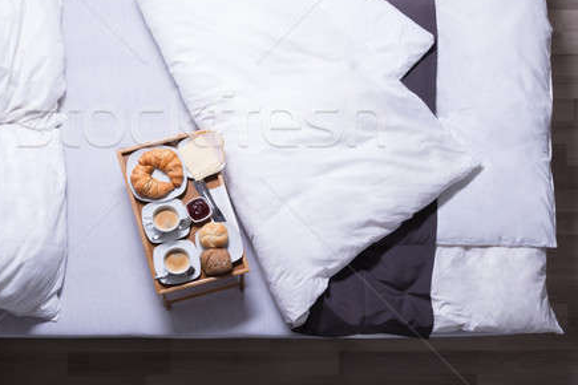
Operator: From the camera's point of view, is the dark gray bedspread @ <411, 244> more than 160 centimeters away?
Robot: yes
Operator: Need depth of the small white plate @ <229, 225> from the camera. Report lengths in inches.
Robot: 86.5 inches
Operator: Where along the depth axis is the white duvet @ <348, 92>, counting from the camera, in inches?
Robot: 87.6 inches
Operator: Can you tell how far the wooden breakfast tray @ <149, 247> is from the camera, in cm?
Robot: 219.0 centimeters
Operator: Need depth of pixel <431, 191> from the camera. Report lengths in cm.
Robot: 218.8 centimeters
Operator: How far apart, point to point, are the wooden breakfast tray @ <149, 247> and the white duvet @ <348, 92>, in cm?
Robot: 79.0 centimeters
